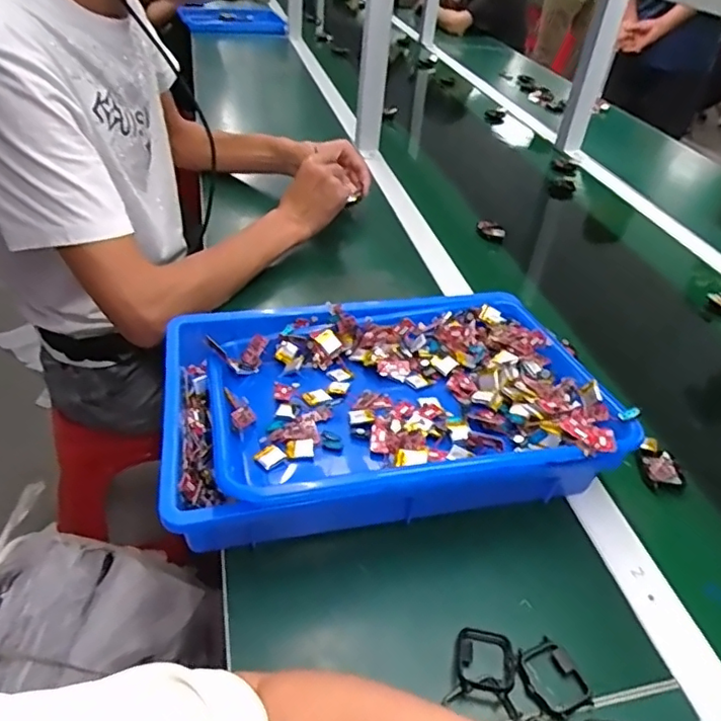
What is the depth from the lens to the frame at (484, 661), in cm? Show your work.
Opposite edges: (485, 630), (485, 691)
True size across the line of sight ≈ 4.1 cm
Apparent size = 691 - 630 = 61 px
Focal length ≈ 590 px
Distance from the camera = focal length × true size / apparent size = 590 × 4.1 / 61 = 39.7 cm
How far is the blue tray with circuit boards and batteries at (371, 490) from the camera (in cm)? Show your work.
Opposite edges: (160, 468), (640, 423)
True size across the line of sight ≈ 43.7 cm
Apparent size = √((640 - 160)² + (468 - 423)²) = 482 px
Distance from the camera = focal length × true size / apparent size = 590 × 43.7 / 482 = 53.5 cm
